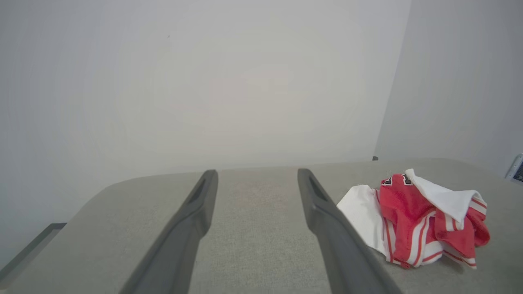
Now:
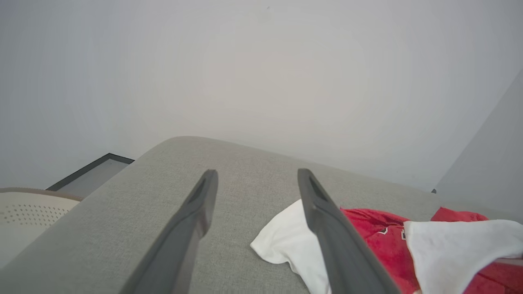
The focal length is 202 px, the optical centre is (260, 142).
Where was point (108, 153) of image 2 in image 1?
[51, 224]
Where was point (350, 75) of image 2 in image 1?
[267, 78]
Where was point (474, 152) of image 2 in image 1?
[393, 114]
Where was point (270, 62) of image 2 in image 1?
[190, 85]
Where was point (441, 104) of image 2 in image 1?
[351, 82]
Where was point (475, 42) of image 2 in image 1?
[359, 23]
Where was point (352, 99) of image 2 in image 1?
[276, 99]
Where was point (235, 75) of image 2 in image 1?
[159, 106]
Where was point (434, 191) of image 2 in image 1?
[375, 158]
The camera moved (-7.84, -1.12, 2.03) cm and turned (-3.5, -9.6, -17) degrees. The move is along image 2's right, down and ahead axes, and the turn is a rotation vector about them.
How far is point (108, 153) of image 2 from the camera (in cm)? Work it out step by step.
Match in image 1: (51, 224)
Lens distortion: too large to triangulate
Depth by eye ≈ 96.6 cm
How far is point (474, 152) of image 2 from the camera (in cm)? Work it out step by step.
Match in image 1: (393, 114)
Lens distortion: too large to triangulate
Depth by eye ≈ 65.6 cm
